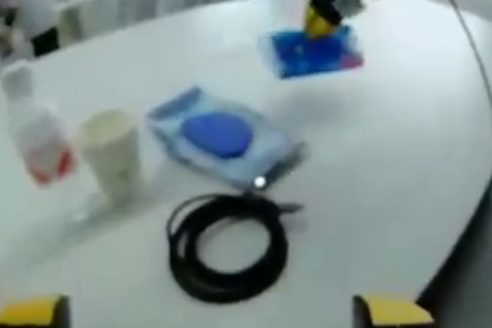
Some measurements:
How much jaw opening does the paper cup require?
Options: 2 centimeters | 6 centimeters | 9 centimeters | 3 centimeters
6 centimeters
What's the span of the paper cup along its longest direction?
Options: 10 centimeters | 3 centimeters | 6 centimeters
10 centimeters
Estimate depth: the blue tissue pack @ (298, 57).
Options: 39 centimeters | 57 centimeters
39 centimeters
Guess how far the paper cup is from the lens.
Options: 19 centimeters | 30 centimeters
30 centimeters
